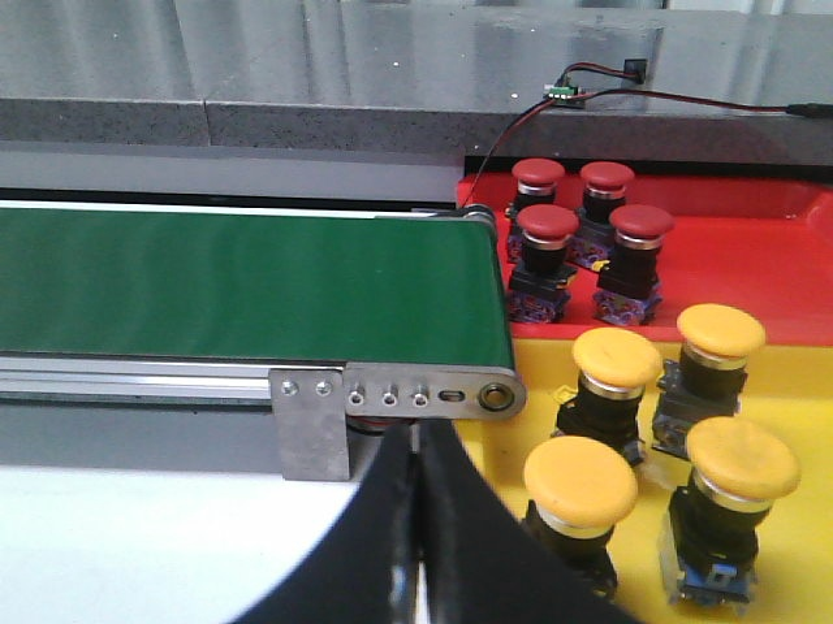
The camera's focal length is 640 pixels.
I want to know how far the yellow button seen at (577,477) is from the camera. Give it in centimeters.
Approximately 22.0 cm
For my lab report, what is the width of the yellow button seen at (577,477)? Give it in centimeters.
Approximately 3.7 cm
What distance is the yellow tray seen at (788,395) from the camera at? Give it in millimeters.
Approximately 372 mm
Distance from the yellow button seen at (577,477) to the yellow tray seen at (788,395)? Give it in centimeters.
Approximately 22.1 cm
